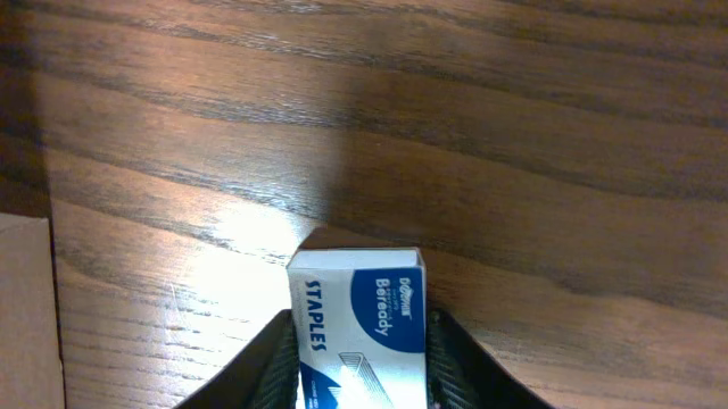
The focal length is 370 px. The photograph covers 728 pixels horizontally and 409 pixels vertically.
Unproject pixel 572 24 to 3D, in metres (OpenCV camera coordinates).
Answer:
(0.045, -0.038, 0.077)

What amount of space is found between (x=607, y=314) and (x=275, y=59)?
102 mm

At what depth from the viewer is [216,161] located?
0.302ft

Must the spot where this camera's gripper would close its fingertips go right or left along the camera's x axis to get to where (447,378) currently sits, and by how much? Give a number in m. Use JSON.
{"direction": "right", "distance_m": 0.017}

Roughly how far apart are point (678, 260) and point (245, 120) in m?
0.109

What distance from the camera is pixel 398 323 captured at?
0.267 feet

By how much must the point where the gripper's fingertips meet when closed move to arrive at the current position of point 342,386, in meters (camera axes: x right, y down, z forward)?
(-0.004, 0.008, -0.010)

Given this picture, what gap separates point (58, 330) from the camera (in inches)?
4.31

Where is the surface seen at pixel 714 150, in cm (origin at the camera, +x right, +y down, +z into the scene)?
(7.8, -1.2, 8.1)

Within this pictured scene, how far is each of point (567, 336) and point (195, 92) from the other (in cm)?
11.1

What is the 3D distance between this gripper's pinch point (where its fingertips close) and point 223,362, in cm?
4.3

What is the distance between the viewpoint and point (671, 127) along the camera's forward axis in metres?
0.080

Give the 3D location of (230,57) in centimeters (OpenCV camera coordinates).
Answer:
(-3.0, -3.4, 8.5)

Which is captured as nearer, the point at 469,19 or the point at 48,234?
the point at 469,19

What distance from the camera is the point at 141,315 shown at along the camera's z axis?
0.105 meters

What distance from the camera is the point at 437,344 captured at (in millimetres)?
78

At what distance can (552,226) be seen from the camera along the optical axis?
0.088 meters

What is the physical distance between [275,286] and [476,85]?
0.232 feet

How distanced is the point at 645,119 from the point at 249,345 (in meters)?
0.097

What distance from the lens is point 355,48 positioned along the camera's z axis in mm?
82

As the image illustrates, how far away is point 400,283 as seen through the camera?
0.080m
